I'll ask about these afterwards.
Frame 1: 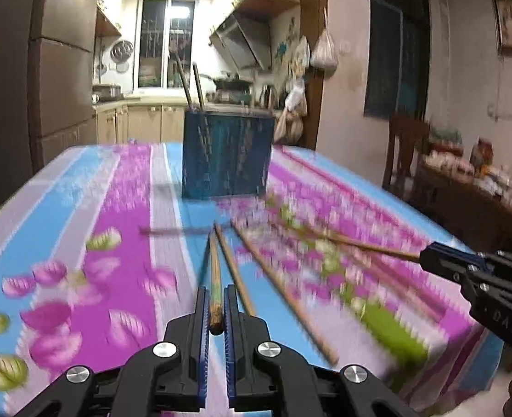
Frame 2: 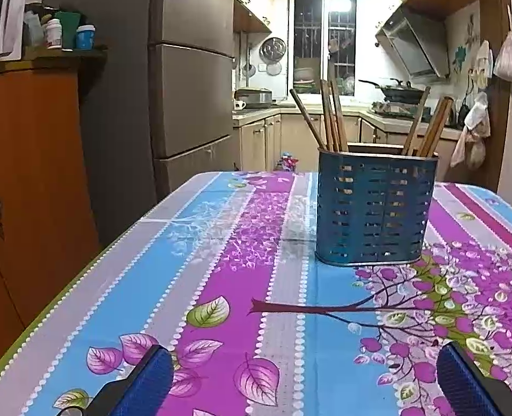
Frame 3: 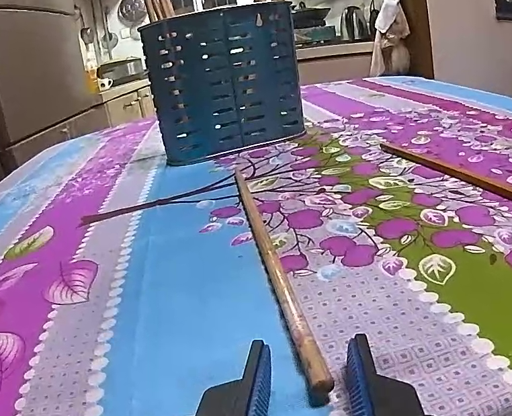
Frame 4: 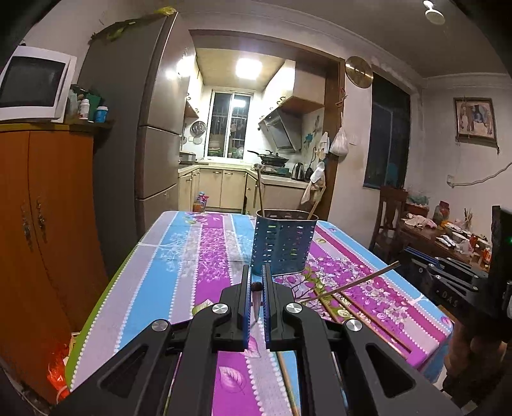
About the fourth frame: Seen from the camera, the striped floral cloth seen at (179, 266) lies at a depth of 435mm.
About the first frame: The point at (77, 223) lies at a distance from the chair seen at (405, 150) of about 2216mm.
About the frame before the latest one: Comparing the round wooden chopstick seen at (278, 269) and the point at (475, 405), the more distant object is the round wooden chopstick seen at (278, 269).
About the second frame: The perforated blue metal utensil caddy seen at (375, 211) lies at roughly 372mm from the camera.
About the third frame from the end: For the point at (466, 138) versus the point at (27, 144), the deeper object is the point at (466, 138).
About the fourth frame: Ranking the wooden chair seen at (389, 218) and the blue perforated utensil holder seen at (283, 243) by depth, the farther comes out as the wooden chair.
